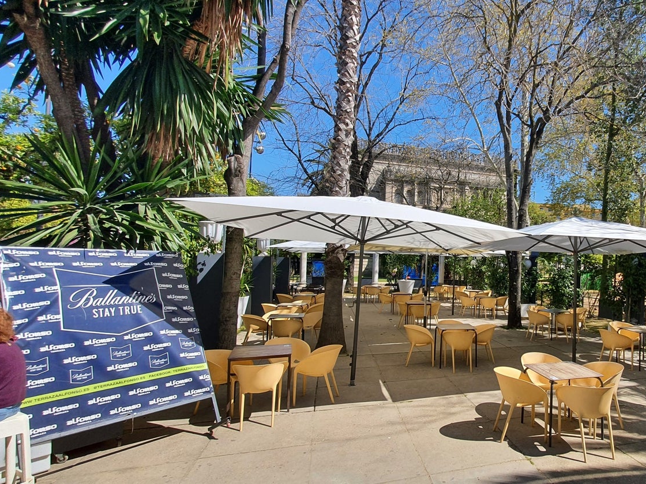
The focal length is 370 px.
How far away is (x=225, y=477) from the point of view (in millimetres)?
3147

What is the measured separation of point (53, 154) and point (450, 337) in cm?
610

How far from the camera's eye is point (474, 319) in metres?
11.6

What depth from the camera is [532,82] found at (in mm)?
8829

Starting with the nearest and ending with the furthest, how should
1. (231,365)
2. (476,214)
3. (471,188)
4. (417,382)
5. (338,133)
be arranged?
(231,365)
(417,382)
(338,133)
(476,214)
(471,188)

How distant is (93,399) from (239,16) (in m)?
4.66

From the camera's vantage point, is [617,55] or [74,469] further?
[617,55]

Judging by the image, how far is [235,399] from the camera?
4.87 m

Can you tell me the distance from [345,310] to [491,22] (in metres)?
9.70

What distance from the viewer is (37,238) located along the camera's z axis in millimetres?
3799

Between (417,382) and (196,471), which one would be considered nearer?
(196,471)

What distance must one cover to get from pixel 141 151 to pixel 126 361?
285 cm

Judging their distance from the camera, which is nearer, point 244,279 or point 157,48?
point 157,48

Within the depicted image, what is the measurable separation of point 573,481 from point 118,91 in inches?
259

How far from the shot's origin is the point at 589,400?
3418mm

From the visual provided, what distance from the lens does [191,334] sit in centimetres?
402

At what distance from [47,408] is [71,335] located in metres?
0.58

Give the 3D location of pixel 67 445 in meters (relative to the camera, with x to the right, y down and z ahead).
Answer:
(-2.37, 1.88, 3.44)

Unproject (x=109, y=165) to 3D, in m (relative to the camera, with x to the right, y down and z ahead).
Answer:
(-2.99, -1.07, 5.19)

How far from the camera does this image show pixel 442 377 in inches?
226

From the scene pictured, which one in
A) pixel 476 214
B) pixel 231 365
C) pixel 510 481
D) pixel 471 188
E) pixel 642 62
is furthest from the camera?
pixel 471 188

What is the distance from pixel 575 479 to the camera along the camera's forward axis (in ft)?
10.1

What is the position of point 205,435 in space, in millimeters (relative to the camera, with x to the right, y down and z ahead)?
(-1245, 2051, 3947)
